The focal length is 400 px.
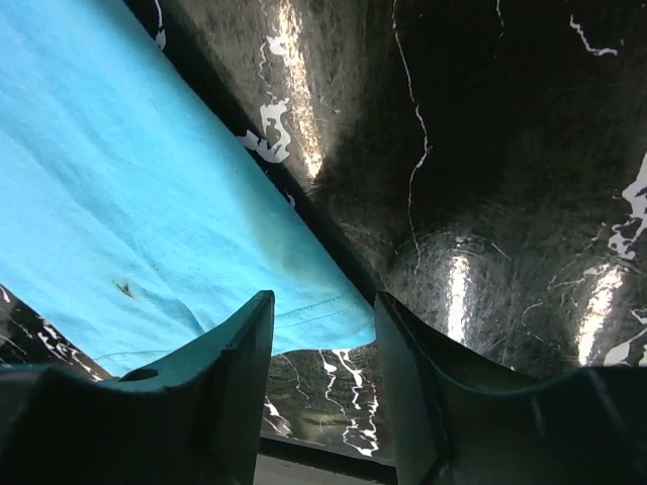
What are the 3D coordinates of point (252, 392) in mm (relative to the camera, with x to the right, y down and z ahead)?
(-21, 40, 109)

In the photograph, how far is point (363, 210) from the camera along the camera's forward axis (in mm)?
137

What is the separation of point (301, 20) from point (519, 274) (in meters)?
0.10

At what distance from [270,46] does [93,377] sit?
317 millimetres

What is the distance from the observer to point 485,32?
9.3 cm

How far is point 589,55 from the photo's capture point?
0.295 ft

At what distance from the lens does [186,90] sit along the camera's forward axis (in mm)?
118

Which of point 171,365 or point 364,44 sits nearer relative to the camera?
point 171,365

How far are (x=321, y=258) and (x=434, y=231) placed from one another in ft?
0.14

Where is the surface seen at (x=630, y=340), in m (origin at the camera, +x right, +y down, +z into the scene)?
(0.109, 0.034, 0.141)

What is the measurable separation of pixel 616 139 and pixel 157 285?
7.42 inches

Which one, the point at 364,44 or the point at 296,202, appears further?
the point at 296,202

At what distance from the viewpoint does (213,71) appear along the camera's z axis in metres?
0.12

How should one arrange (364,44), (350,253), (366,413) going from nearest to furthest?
(364,44) < (350,253) < (366,413)

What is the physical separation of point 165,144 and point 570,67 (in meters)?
0.12

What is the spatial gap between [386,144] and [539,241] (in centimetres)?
5.8

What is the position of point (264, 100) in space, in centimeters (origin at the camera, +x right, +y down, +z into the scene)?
(-1.9, -4.4, 12.0)

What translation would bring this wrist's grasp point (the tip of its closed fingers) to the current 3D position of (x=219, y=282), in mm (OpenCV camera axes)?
(-47, -3, 29)

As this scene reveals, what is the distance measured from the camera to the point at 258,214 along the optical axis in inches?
5.56

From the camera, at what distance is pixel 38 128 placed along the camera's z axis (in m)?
0.15

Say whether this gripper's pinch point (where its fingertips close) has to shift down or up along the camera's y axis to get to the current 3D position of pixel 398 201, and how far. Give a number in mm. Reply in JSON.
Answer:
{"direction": "up", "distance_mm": 34}

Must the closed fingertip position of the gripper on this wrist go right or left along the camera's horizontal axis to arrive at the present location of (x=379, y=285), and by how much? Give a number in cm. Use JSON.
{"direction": "right", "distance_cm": 2.3}

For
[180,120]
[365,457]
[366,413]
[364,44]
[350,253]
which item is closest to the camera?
[364,44]

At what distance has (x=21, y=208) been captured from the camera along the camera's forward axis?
0.612 ft

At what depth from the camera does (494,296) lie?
14.5 cm

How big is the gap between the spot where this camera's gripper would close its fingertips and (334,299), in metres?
0.01

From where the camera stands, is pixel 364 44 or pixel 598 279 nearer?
pixel 364 44
